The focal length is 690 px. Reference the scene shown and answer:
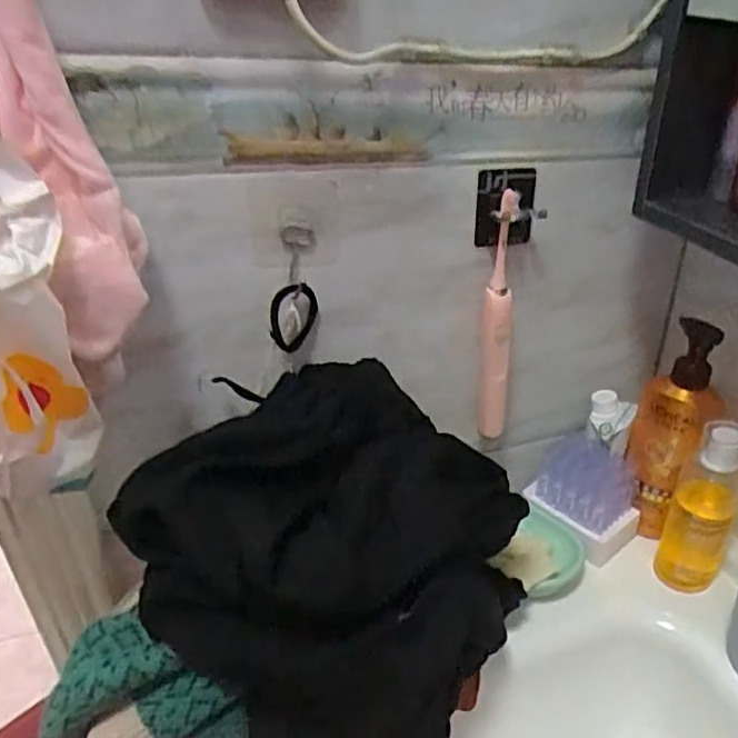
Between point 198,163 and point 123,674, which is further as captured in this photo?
point 198,163

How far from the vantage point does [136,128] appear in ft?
1.73

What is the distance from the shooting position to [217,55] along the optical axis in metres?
0.53

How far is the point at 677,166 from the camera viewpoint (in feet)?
1.92

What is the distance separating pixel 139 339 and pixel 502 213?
0.31 m

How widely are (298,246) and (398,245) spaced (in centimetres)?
8.6

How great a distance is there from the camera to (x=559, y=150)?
0.61m

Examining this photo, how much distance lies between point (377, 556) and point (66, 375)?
23.0cm

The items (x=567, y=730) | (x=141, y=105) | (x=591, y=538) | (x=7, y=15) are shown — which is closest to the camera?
(x=7, y=15)

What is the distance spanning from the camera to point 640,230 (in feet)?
2.13

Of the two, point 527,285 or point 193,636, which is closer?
point 193,636

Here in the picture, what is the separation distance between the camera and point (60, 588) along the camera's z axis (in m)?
0.65

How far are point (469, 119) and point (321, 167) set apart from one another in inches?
5.15

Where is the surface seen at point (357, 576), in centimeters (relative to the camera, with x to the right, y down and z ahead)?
(-0.5, 14.2, 46.2)

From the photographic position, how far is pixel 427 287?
2.074 feet

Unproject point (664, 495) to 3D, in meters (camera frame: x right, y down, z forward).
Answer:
(0.310, 0.132, 0.667)

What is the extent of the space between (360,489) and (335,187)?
0.25m

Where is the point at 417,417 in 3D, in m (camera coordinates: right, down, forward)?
(0.042, 0.041, 0.553)

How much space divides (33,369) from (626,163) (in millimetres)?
493

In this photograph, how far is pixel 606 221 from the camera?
2.103 feet

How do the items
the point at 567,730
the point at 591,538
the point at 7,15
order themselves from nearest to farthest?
the point at 7,15, the point at 567,730, the point at 591,538

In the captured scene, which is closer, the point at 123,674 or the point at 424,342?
the point at 123,674

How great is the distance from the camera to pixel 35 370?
45.9 centimetres
